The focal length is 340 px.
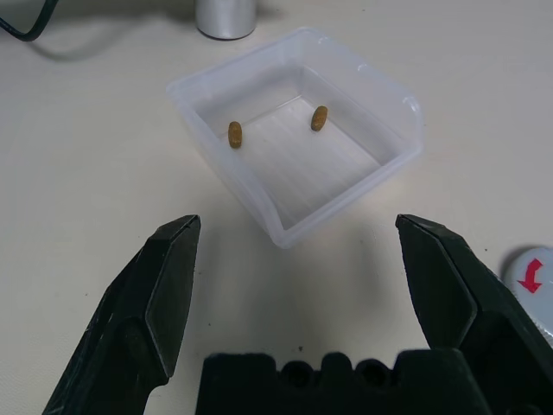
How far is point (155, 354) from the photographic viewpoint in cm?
7.4

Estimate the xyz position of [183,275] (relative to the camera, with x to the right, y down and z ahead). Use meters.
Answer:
(-0.025, 0.020, 0.097)

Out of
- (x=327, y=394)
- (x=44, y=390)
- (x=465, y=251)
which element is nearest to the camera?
(x=327, y=394)

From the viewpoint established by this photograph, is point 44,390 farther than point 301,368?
Yes

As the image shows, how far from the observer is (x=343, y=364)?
0.062m

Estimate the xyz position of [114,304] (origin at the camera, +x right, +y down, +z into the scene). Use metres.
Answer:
(-0.034, 0.021, 0.074)

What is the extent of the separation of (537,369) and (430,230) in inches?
1.81

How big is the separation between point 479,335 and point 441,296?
1.5cm

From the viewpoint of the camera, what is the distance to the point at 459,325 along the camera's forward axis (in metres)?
0.079

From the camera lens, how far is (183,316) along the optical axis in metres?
0.094

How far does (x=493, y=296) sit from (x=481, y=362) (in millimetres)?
16

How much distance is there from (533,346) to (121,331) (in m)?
0.081

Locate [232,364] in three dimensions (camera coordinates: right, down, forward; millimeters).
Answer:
(-7, 29, 61)

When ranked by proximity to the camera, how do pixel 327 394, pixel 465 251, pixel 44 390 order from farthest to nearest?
pixel 44 390 → pixel 465 251 → pixel 327 394

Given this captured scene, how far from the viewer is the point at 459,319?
3.11 inches

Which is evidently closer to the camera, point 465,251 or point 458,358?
point 458,358

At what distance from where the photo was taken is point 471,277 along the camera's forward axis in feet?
0.264

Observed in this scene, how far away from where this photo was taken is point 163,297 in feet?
0.262

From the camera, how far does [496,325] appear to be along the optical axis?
0.072 metres

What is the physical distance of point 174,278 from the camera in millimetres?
89

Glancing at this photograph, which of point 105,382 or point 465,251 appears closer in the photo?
point 105,382

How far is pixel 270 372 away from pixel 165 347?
3.0 centimetres
